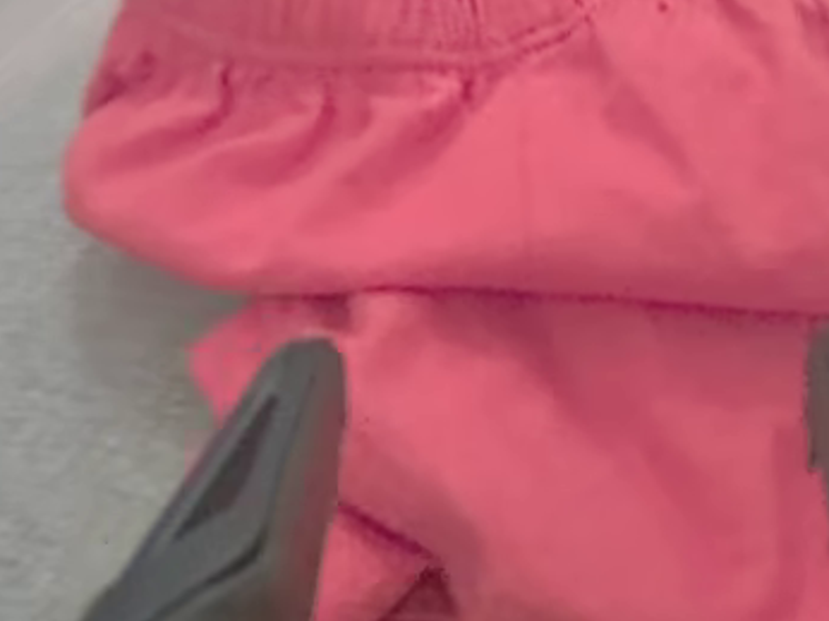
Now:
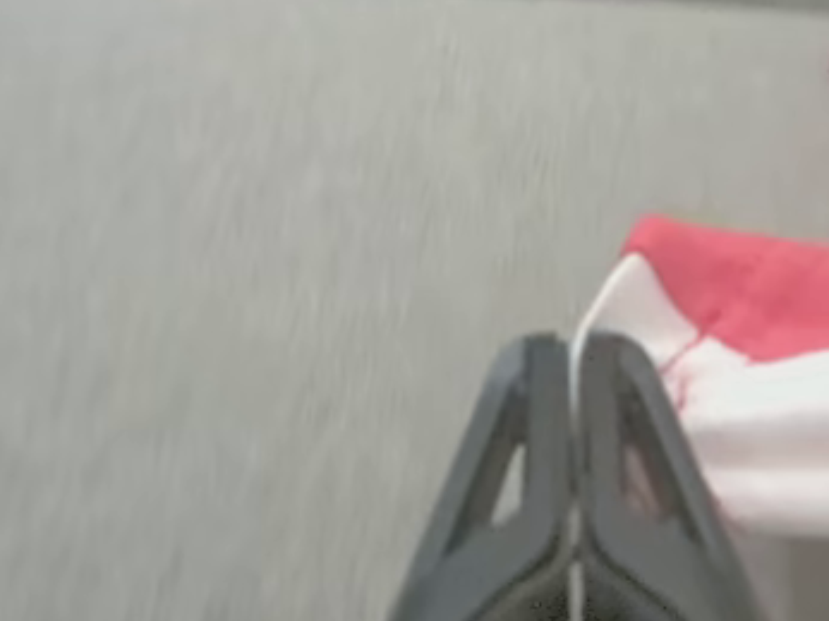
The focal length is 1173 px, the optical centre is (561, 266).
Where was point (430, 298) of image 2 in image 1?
out of view
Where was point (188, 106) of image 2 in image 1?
out of view
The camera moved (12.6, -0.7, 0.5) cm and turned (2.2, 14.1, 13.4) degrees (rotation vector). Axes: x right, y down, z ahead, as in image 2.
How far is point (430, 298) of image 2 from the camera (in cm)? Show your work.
Same point in image 1: out of view, so can't triangulate
Depth ≈ 22.5 cm
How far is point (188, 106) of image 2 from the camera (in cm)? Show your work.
Same point in image 1: out of view, so can't triangulate
Depth ≈ 27.7 cm
